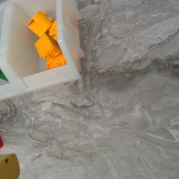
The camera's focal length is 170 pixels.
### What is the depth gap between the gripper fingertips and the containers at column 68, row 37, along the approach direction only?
19.4 cm.

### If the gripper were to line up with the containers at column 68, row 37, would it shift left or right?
Left.

